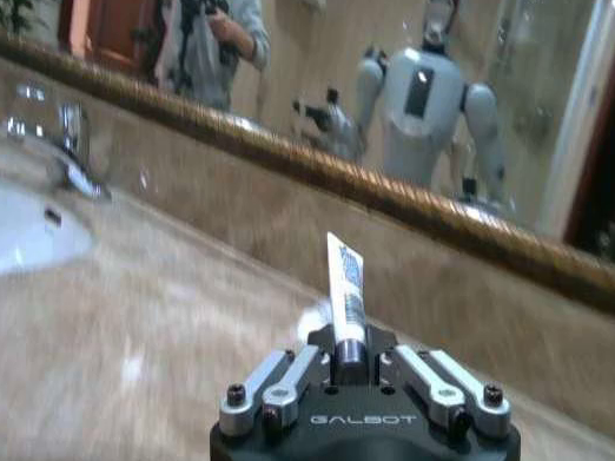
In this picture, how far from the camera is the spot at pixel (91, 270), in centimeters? 52.4 centimeters
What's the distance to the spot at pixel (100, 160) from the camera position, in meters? 0.832 meters
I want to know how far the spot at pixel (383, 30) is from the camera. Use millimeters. 2852 millimeters
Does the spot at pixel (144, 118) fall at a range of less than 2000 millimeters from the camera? yes
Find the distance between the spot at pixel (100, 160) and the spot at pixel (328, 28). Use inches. 98.8 inches
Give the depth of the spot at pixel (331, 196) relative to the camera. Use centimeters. 63.7 centimeters
